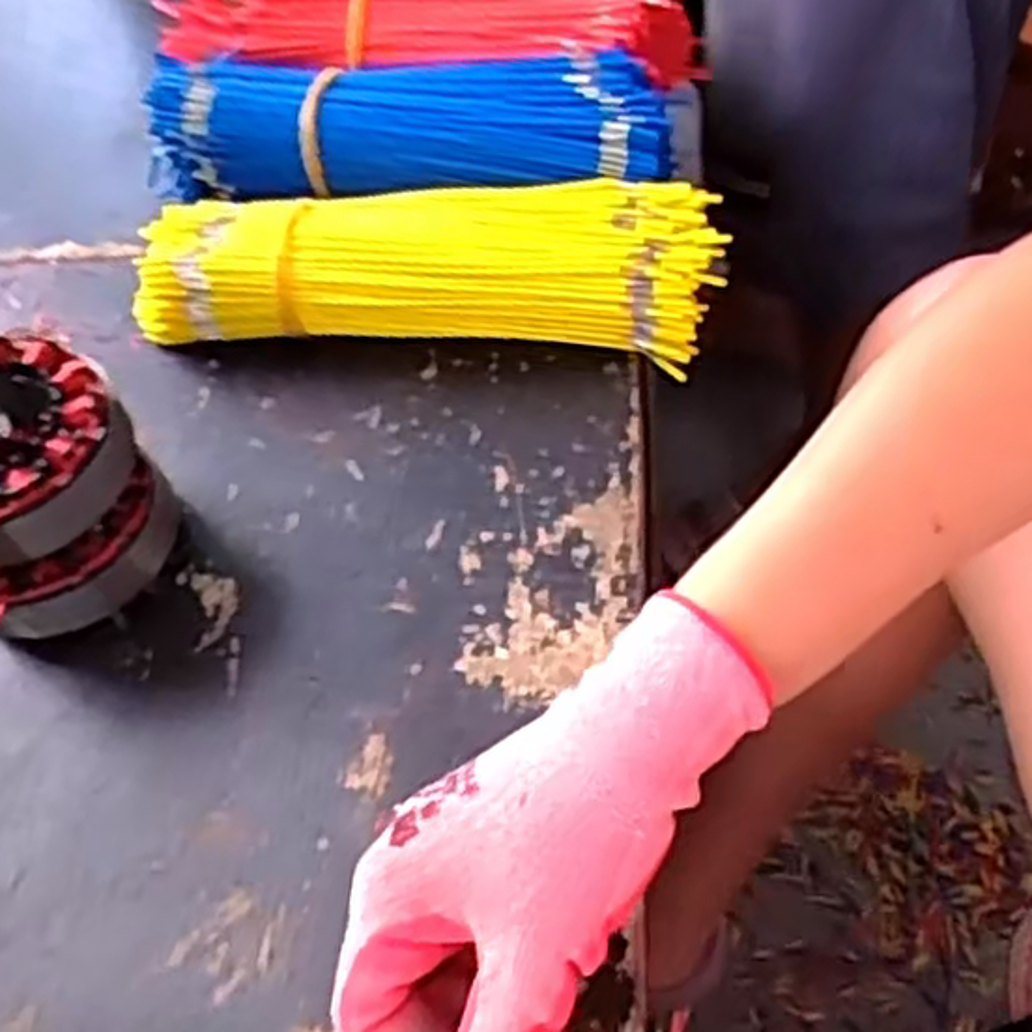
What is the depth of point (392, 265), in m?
0.523
